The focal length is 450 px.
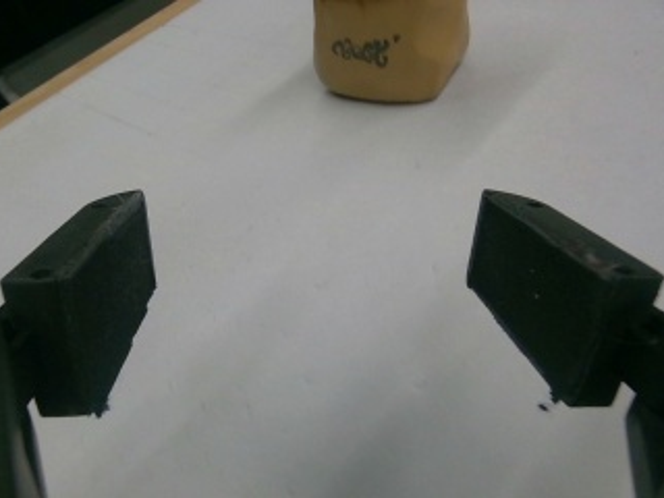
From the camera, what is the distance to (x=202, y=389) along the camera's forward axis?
16.0 cm

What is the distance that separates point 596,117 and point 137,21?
189.5 cm

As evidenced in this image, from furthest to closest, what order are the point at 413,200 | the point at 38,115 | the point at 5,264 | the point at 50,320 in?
the point at 38,115, the point at 5,264, the point at 413,200, the point at 50,320

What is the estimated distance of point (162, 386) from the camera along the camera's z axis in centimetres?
16.3

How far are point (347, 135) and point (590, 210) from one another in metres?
0.118

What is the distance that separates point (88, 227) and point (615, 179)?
0.634ft

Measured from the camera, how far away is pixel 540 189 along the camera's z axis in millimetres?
194

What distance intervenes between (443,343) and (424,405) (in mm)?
23

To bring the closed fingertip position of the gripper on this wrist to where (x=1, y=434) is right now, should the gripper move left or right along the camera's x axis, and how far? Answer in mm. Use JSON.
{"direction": "left", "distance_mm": 32}

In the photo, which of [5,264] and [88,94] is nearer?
[5,264]

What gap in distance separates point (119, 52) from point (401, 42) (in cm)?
29.2

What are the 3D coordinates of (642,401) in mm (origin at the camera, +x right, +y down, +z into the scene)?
(50, 25, 78)

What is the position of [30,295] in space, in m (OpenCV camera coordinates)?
(-0.048, 0.007, 0.067)

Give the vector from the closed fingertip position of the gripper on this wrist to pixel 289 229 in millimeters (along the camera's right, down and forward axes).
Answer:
(-14, -4, 98)

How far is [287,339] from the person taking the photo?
0.168 meters

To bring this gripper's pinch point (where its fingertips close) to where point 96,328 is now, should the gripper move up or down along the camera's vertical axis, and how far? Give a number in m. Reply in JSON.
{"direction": "down", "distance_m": 0.019}

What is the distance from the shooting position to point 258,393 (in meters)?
0.156

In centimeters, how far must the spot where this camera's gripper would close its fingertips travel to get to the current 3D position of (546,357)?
5.6

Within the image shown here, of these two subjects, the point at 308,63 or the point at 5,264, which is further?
the point at 308,63

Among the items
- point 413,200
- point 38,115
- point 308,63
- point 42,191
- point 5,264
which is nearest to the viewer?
point 413,200

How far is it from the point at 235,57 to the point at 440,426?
0.298 m

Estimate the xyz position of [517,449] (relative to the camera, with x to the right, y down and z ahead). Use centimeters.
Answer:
(5.2, 5.7, 13.3)

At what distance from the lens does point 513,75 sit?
0.248m

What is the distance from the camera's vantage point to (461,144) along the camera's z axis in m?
0.221

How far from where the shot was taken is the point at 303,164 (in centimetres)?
23.4

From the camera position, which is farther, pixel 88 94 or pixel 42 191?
pixel 88 94

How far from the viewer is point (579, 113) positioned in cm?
22.0
